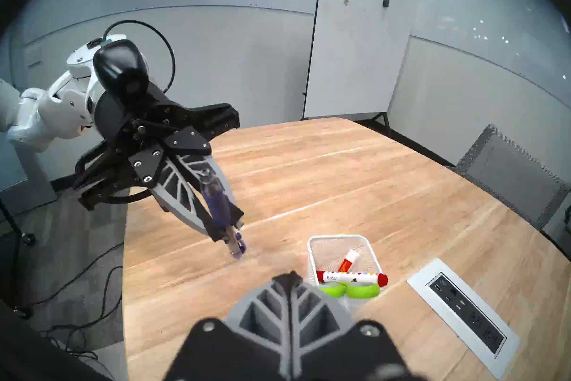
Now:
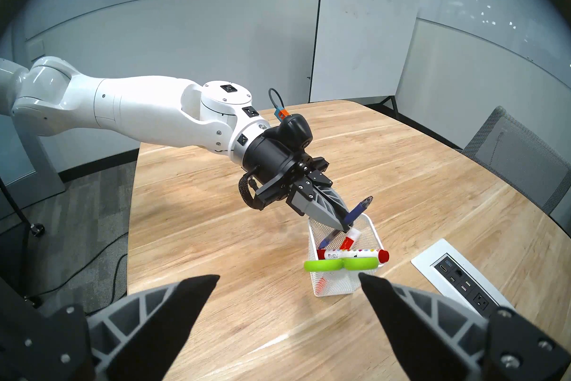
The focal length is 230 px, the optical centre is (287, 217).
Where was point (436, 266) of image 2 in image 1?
[431, 285]
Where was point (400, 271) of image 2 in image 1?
[397, 291]
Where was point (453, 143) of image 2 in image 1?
[445, 159]
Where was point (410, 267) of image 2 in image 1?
[406, 287]
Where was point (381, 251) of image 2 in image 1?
[380, 275]
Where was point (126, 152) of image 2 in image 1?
hidden
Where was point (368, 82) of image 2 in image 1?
[361, 99]
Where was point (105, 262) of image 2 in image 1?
[95, 274]
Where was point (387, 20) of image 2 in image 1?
[380, 37]
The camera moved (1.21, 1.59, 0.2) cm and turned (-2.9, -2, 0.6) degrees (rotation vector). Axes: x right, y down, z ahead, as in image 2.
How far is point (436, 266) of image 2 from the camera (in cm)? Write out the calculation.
Same point in image 1: (431, 285)
Lens distortion: too large to triangulate
Depth ≈ 42.1 cm
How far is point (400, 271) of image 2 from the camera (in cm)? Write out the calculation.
Same point in image 1: (397, 291)
Lens distortion: small
Without the rotation = (397, 291) rotated by (2.9, 2, -0.6) degrees = (406, 278)
Shift in y = 278 − 271 = 7 px, too small to triangulate
Depth ≈ 41.1 cm
